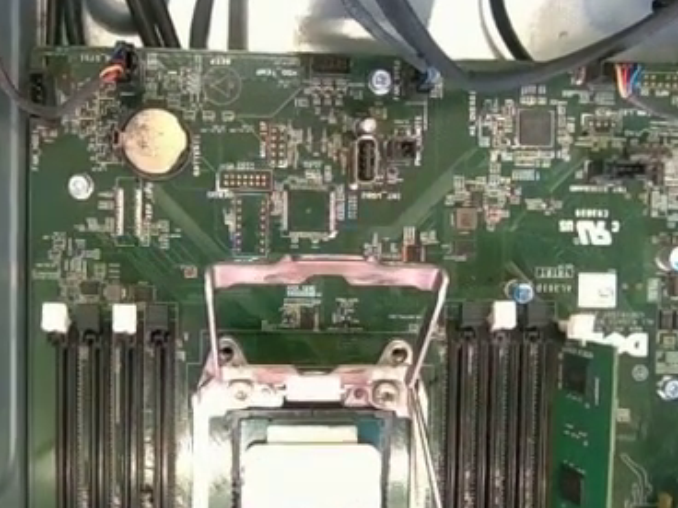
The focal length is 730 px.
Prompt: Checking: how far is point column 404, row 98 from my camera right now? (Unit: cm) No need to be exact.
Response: about 24 cm

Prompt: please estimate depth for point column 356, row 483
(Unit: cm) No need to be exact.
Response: about 23 cm

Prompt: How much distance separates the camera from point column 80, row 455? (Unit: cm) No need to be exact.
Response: about 23 cm

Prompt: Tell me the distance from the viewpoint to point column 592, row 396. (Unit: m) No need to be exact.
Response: about 0.22 m

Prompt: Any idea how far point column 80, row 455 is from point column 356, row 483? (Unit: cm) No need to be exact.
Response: about 9 cm

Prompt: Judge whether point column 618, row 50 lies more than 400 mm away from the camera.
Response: no

